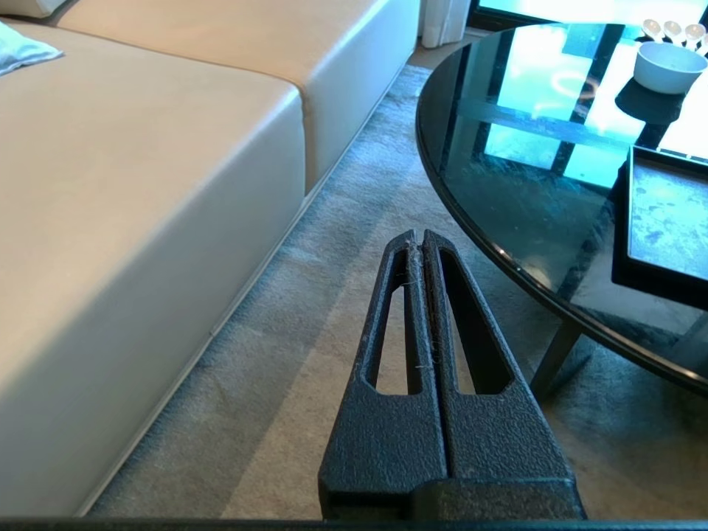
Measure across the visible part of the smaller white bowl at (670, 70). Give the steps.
Physical span ~ 10.1 cm
Edges: (636, 58), (696, 79)
Span in the image = sqrt((696 - 636)**2 + (79 - 58)**2) = 64 px
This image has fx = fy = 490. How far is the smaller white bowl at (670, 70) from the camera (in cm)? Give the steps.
Distance from the camera = focal length * physical span / span in the image = 490 * 10.1 / 64 = 77.3 cm
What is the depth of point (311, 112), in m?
0.889
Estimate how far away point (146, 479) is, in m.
0.759
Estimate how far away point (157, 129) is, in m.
0.678
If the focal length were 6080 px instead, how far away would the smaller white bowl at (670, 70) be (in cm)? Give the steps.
Distance from the camera = focal length * physical span / span in the image = 6080 * 10.1 / 64 = 959.5 cm
